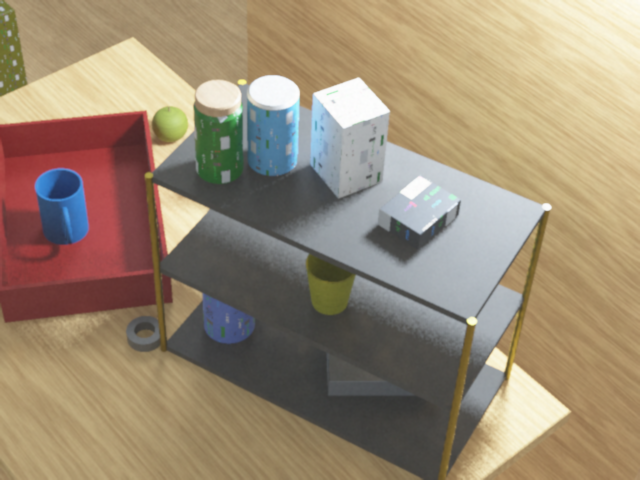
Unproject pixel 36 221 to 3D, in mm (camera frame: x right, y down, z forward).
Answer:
(-471, -31, 2082)

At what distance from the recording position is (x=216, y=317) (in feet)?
6.112

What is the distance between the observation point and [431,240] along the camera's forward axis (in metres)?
1.582

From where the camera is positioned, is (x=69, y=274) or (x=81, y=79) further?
(x=81, y=79)

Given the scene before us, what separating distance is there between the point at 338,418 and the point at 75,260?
521mm

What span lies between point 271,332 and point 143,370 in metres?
0.203

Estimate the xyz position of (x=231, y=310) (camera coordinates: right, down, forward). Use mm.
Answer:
(-130, 104, 1846)

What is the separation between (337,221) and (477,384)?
421 millimetres

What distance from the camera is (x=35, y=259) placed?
79.69 inches

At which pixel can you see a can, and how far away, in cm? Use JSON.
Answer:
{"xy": [272, 125], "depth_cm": 158.3}

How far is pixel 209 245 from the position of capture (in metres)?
1.805

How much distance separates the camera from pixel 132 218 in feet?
6.873

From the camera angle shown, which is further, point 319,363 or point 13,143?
point 13,143

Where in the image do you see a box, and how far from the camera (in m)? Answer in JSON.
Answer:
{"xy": [419, 212], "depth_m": 1.576}

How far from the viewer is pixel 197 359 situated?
6.187 feet

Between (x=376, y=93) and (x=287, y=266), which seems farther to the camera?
(x=376, y=93)

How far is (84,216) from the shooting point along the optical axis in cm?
203.9

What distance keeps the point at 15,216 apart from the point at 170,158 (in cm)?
52.5

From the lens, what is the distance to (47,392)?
1848 millimetres
